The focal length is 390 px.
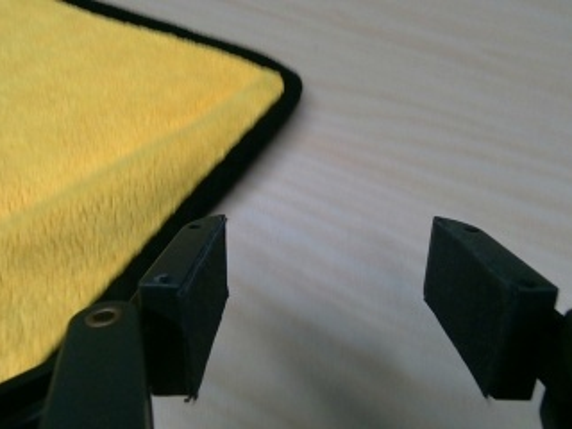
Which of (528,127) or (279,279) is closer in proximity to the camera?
(279,279)

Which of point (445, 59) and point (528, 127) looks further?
point (445, 59)

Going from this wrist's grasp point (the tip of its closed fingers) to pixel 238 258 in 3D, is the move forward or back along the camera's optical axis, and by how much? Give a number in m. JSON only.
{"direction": "forward", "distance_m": 0.033}

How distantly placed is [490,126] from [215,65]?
138mm

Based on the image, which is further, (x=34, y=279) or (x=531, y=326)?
(x=34, y=279)

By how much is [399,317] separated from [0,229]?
0.510 ft

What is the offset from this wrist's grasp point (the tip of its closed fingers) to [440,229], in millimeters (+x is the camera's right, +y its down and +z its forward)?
(27, -3, -20)

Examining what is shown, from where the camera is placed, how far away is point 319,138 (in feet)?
0.574

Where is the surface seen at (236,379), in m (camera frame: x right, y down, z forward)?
(-0.015, 0.052, 0.123)

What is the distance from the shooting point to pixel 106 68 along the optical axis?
20.5 centimetres

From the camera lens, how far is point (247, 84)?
19.5cm

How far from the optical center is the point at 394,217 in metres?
0.152

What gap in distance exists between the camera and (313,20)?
22.2cm

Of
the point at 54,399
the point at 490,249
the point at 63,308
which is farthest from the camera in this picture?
the point at 63,308

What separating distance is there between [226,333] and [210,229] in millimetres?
54

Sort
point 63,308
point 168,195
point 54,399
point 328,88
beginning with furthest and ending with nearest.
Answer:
point 328,88 > point 168,195 > point 63,308 > point 54,399

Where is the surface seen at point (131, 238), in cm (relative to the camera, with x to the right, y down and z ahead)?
(-6.0, 0.9, 15.1)

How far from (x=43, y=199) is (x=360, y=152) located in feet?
0.441

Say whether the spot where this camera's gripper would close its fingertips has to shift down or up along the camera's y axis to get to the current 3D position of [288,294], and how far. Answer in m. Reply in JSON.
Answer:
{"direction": "down", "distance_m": 0.022}

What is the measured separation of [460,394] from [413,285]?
3.7 cm

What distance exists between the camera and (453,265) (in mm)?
87

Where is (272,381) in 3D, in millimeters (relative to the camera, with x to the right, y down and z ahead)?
(-4, 53, 122)

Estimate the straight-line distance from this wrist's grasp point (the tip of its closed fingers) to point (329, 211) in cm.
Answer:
4.3

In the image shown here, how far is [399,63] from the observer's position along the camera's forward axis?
200mm

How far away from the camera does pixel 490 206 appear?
15.3cm

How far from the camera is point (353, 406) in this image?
11.8cm

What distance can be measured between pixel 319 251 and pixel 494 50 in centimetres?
15.1
